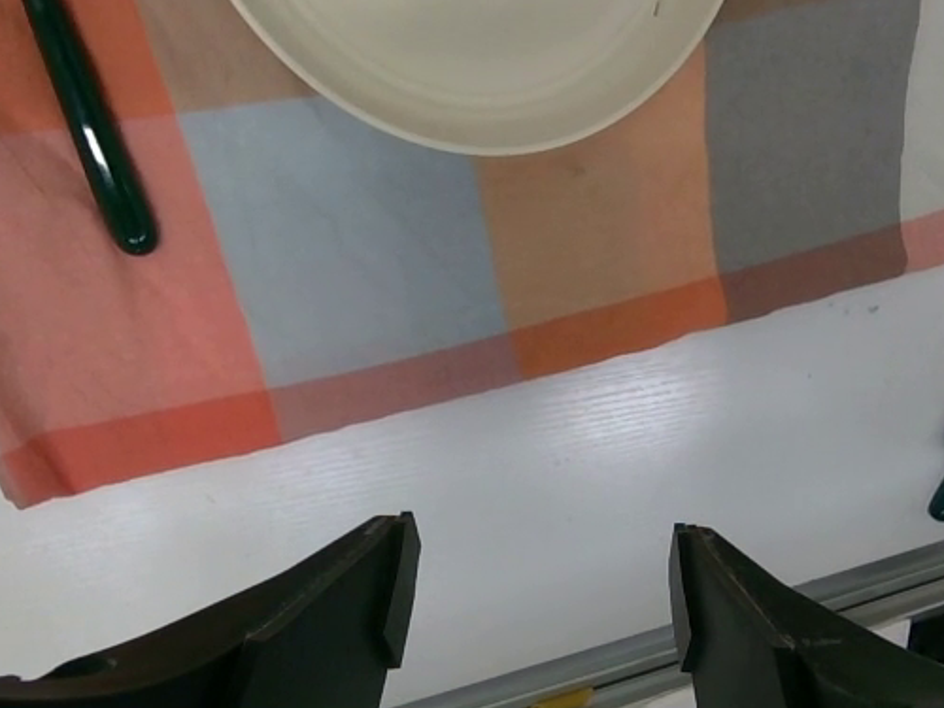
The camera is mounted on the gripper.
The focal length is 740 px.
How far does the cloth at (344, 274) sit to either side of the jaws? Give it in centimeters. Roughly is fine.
8 cm left, more or less.
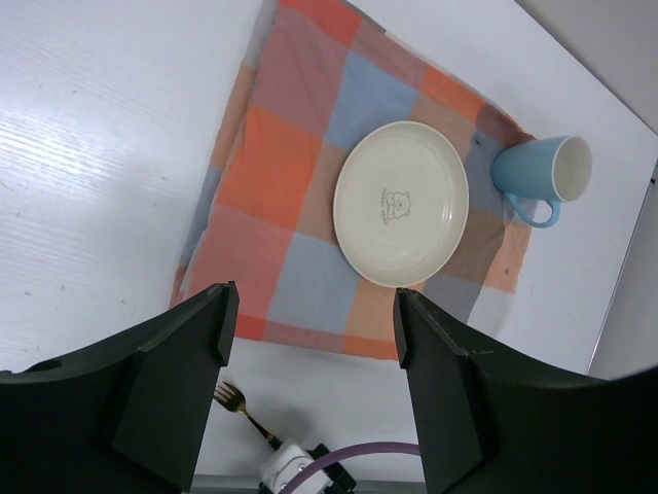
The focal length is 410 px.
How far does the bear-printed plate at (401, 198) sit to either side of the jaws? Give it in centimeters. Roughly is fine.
9 cm right, more or less.
